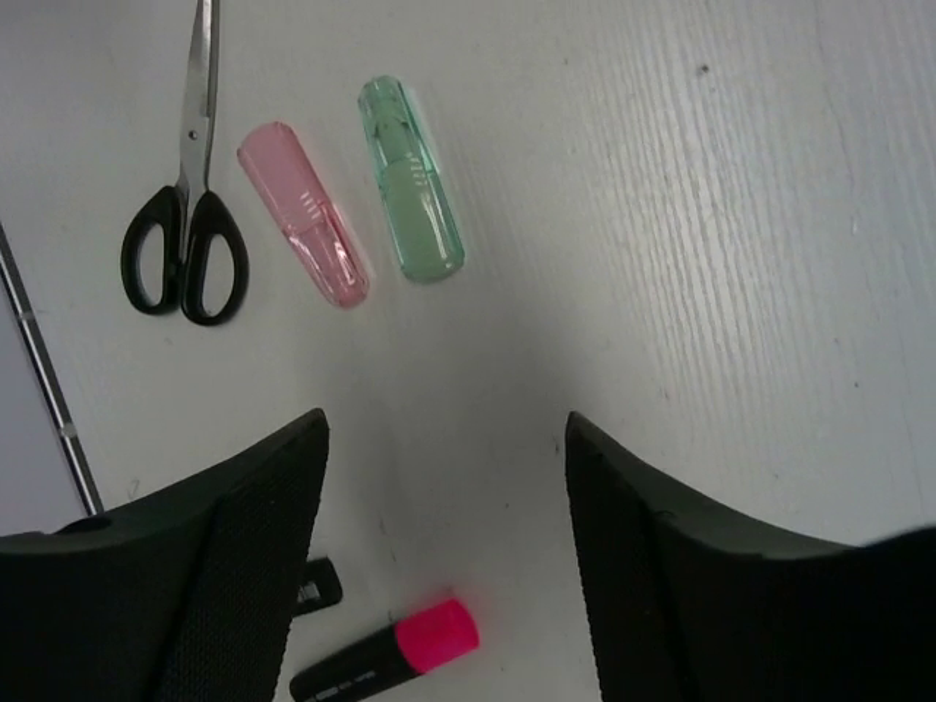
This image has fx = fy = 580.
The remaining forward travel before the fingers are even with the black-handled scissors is 14.0 cm.
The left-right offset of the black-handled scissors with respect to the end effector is 12.5 cm to the left.
